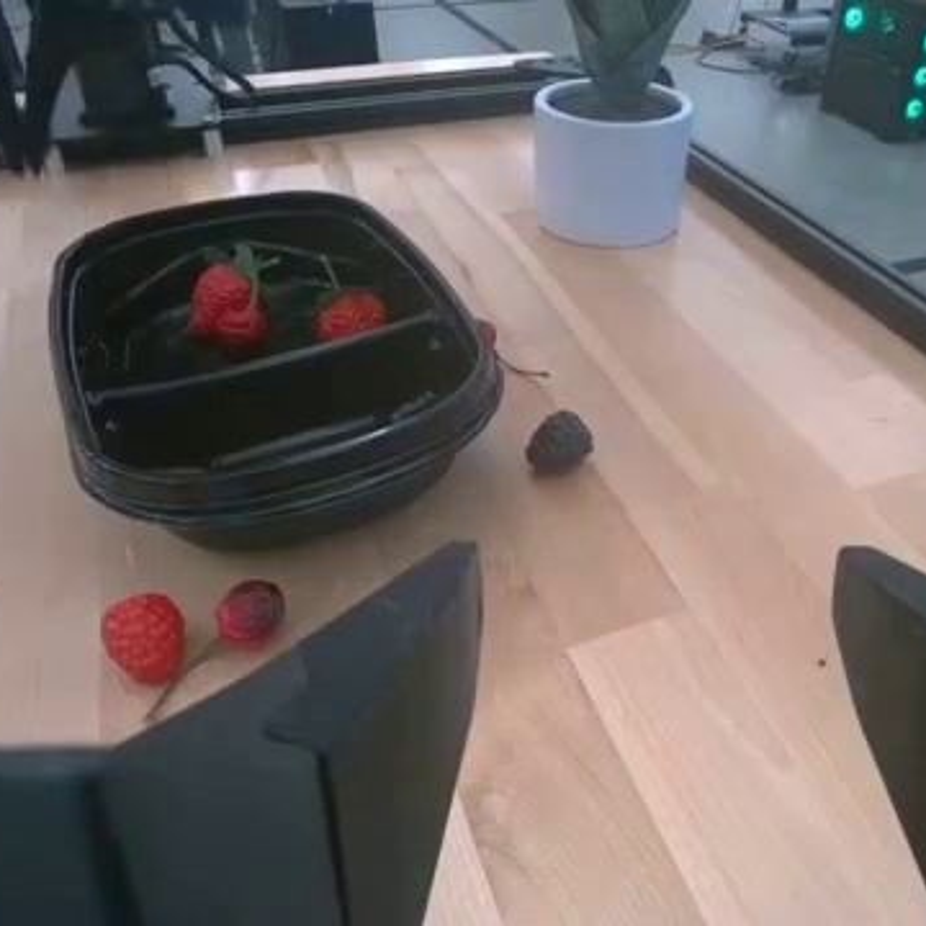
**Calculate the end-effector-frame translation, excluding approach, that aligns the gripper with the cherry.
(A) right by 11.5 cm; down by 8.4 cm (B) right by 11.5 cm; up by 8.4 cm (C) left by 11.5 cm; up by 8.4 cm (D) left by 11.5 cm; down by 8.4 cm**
(D)

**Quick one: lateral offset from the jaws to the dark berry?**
left by 1.8 cm

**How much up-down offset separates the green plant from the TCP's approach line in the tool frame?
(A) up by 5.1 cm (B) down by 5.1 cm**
(A)

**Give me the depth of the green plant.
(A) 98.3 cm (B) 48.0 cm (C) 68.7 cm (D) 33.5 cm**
(B)

